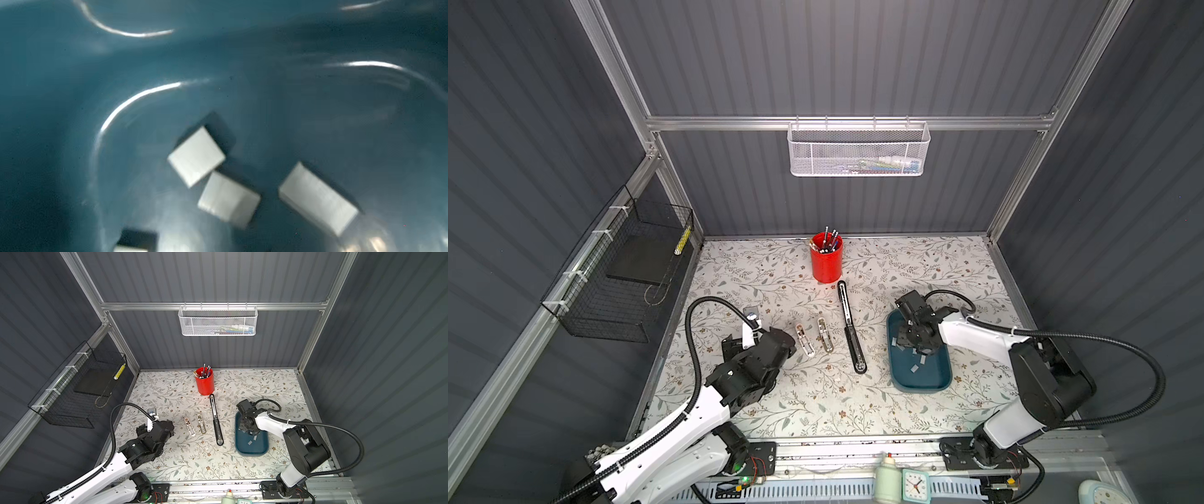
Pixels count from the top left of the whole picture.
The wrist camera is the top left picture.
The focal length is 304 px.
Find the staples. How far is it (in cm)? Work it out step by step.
Pixel: (197, 157)
Edges: (177, 174), (214, 141)
Span in pixels = √((214 - 177)² + (174 - 141)²) = 50 px
True span ≈ 1.7 cm
Depth = focal length · true span / span in pixels = 304 · 1.7 / 50 = 10.3 cm
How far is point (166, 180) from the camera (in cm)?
10.6
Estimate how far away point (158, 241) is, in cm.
10.9
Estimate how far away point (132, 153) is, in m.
0.106
